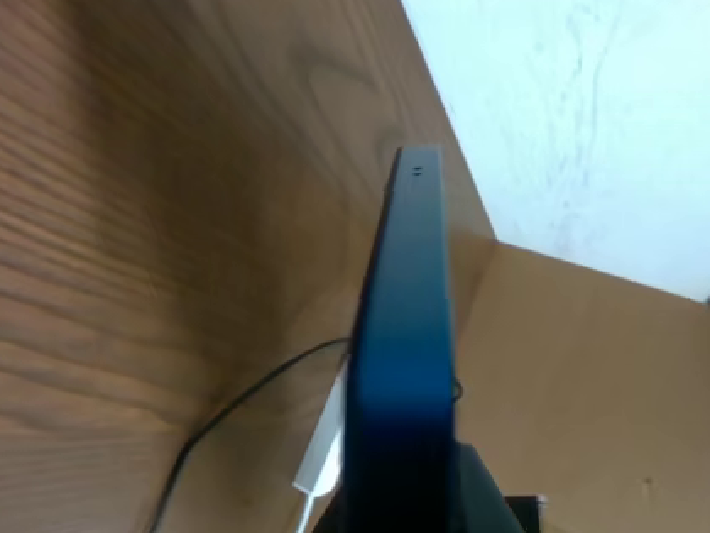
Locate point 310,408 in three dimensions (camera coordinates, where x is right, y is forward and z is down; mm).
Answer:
(-41, 531, 136)

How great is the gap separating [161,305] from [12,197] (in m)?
0.104

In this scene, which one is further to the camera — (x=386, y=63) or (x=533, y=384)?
(x=533, y=384)

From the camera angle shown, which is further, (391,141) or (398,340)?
(391,141)

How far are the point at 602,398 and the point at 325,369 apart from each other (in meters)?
0.531

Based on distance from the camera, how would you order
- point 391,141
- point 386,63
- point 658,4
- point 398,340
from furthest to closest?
point 391,141 → point 386,63 → point 658,4 → point 398,340

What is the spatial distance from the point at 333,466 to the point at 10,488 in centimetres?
32.8

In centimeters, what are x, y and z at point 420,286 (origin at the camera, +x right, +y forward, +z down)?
(1.0, 8.1, 0.3)

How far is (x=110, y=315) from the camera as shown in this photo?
0.961ft

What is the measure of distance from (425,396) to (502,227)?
0.881m

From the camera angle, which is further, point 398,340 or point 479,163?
point 479,163

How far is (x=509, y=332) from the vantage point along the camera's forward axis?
36.28 inches

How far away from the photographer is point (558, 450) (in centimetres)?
83.3

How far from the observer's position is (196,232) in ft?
1.074

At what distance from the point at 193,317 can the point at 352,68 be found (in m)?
0.211

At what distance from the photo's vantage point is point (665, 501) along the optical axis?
75.5 centimetres

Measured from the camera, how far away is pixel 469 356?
0.932 m

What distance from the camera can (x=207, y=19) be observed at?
0.286m

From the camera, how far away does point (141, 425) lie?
1.103 ft

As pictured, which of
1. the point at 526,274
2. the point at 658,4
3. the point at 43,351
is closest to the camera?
the point at 43,351

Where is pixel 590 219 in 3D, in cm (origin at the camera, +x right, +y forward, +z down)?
(31.4, 69.9, -6.3)

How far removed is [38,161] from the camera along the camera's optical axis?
23.7 centimetres

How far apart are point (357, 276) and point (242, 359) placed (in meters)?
0.160
